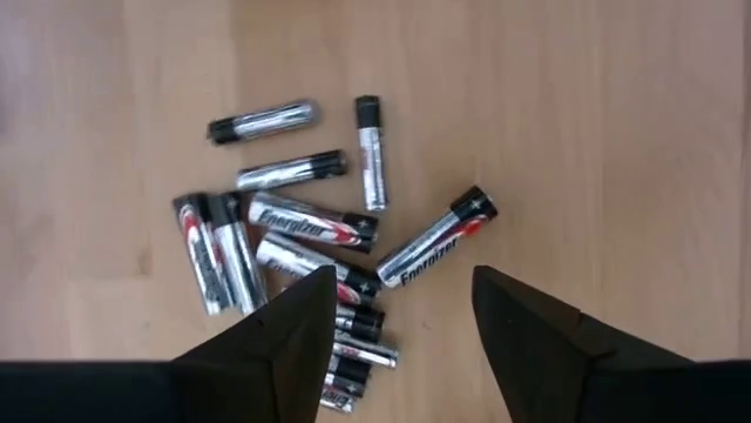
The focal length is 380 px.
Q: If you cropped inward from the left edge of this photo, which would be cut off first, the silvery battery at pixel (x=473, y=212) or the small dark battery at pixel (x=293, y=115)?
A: the small dark battery
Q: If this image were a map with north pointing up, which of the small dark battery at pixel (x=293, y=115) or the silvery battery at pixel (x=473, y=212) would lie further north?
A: the small dark battery
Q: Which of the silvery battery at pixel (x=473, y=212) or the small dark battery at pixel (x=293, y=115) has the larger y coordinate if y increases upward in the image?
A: the small dark battery
